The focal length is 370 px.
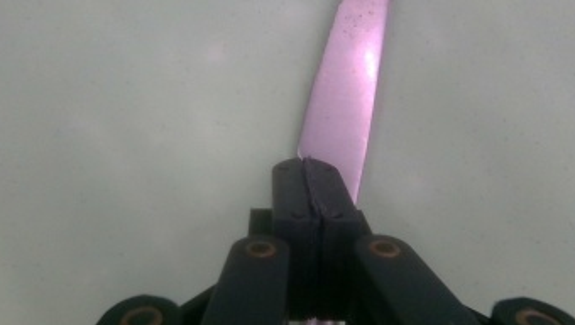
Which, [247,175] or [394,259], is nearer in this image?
[394,259]

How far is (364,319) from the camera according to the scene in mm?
68

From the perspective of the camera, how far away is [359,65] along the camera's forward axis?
0.126 m

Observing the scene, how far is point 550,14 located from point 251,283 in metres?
0.142

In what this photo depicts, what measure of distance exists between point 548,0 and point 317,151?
10.5cm

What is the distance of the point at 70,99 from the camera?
12.1 cm

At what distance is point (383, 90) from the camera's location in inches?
4.97

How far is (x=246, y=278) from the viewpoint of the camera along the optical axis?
0.062 metres

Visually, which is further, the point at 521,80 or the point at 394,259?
the point at 521,80

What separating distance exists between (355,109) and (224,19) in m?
0.055

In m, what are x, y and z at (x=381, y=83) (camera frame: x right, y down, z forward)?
(0.032, -0.027, 0.127)

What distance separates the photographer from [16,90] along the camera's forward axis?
0.120m

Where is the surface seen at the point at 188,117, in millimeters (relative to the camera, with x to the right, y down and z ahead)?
(-33, -15, 122)

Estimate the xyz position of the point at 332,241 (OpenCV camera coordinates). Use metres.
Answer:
(0.009, 0.016, 0.077)

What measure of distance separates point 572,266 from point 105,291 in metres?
0.147

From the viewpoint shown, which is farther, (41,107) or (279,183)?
(41,107)

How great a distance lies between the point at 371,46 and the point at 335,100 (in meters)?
0.023

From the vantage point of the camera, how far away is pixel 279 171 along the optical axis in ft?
0.321

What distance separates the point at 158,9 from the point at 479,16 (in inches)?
4.45

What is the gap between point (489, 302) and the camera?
117 millimetres

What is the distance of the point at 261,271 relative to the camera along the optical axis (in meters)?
0.064
